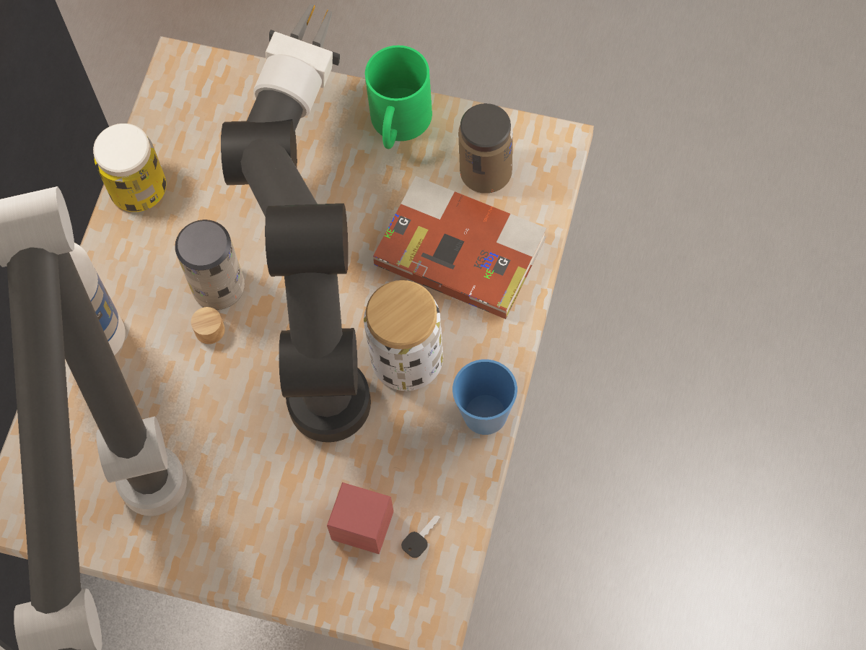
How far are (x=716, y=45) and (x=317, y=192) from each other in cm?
139.7

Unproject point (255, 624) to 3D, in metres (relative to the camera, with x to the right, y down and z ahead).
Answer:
(-0.304, 0.511, 2.781)

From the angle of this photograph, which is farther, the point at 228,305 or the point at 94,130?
the point at 94,130

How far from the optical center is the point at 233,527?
6.217ft

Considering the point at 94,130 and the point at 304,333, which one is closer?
the point at 304,333

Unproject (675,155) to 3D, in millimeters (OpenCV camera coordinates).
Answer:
(463, -324, 3114)

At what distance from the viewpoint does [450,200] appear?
79.85 inches

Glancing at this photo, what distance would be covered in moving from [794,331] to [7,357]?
1.424 metres

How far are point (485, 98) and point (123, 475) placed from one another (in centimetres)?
158.2

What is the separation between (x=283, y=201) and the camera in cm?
177.0

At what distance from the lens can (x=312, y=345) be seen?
1785 mm

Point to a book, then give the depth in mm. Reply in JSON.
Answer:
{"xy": [460, 247], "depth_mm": 2002}

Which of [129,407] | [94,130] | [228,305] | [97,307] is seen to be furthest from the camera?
[94,130]

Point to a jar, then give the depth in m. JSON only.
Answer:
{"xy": [404, 335], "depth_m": 1.832}

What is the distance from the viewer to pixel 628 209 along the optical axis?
10.080 feet

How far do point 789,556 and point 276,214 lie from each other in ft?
4.665

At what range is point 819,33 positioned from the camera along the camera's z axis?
126.46 inches

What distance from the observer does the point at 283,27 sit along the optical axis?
3.262 metres

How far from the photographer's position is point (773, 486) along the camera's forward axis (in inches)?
112.05
